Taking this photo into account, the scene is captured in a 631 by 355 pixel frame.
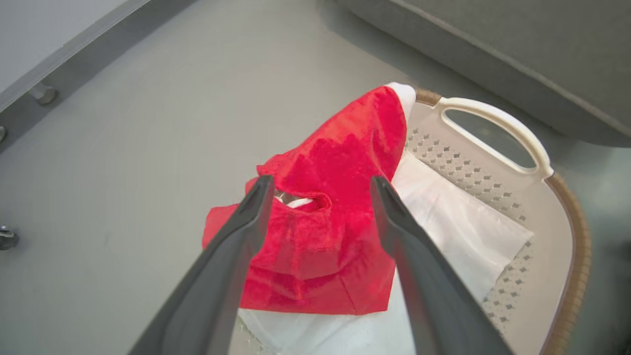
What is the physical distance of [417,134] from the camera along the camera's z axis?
285mm

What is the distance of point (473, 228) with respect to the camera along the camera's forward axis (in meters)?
0.26

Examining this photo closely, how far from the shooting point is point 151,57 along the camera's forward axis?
0.39 metres

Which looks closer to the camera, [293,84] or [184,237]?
[184,237]

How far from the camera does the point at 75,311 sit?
0.857 feet

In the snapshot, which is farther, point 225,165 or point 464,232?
point 225,165

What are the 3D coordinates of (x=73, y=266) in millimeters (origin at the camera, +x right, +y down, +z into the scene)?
(-290, 113, 275)

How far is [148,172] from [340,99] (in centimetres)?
29.5

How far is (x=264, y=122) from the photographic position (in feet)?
1.19

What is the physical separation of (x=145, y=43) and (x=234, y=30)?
157mm

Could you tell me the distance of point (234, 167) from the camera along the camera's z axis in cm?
33.6

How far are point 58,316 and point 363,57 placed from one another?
0.56 m

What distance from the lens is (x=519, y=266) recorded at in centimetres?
22.9

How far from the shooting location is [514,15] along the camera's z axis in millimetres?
255

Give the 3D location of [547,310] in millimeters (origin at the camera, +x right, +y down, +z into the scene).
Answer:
(172, 103, 169)

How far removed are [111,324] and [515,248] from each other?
447mm

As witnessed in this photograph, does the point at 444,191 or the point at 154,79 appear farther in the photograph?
the point at 154,79
